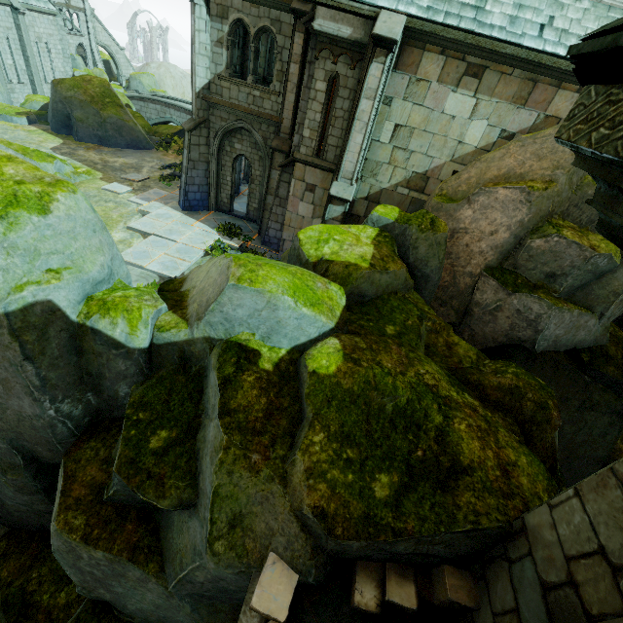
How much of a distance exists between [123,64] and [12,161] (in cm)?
5052

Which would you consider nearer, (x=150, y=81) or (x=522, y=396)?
(x=522, y=396)

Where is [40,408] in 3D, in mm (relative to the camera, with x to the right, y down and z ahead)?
(-3801, 1358, 4367)

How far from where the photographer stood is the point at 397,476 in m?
3.64

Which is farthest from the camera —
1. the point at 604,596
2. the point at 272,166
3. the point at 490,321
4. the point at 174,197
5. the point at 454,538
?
the point at 174,197

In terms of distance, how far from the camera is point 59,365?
4367 millimetres

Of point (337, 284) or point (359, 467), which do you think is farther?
point (337, 284)

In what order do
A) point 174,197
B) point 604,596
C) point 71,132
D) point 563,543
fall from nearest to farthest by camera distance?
point 604,596 < point 563,543 < point 174,197 < point 71,132

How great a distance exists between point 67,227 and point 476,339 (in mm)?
9420

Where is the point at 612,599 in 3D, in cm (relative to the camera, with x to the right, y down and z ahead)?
(208, 198, 215)

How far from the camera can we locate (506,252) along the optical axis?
823cm

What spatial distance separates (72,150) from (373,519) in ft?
82.6

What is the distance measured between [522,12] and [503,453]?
11.2 m

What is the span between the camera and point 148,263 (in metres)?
11.5

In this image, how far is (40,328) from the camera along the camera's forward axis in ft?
13.3

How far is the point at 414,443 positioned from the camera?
152 inches

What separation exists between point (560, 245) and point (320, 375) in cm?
717

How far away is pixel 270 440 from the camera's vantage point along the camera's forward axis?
3.78 m

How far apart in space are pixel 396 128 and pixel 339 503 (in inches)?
427

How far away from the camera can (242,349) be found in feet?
15.3

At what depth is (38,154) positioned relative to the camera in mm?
14805

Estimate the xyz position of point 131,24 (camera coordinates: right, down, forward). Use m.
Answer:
(-45.19, -72.13, 78.38)

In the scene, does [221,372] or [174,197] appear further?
[174,197]
